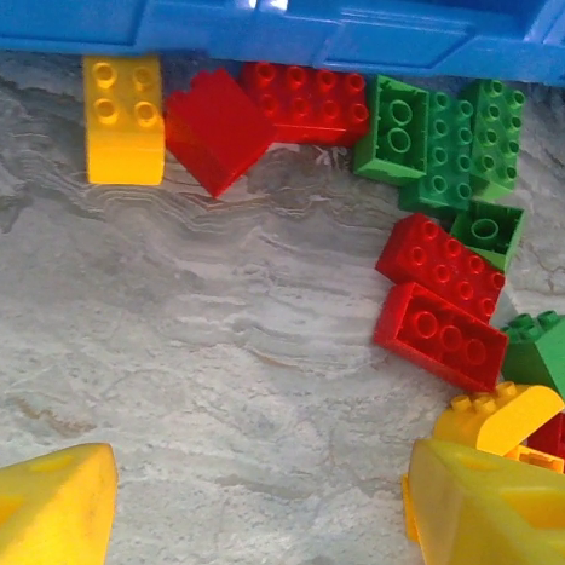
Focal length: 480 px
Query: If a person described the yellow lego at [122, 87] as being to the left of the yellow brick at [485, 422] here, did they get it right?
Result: Yes
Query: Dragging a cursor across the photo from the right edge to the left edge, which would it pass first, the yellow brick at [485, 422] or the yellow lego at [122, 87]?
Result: The yellow brick
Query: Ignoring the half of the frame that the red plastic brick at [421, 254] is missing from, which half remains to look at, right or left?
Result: Right
